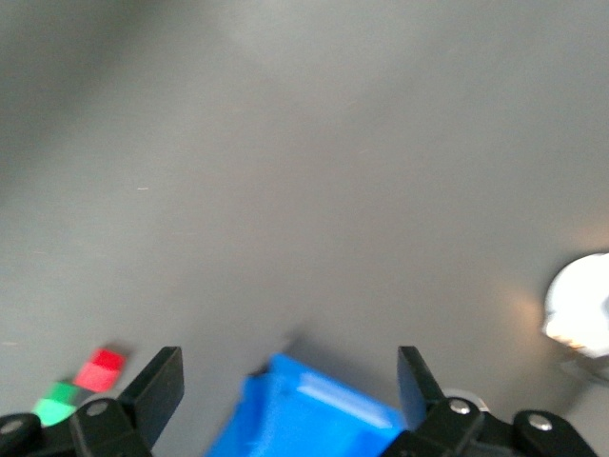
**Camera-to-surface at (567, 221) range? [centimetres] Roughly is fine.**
62

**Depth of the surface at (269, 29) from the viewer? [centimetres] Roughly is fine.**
45

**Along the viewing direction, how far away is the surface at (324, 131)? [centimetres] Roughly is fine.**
49

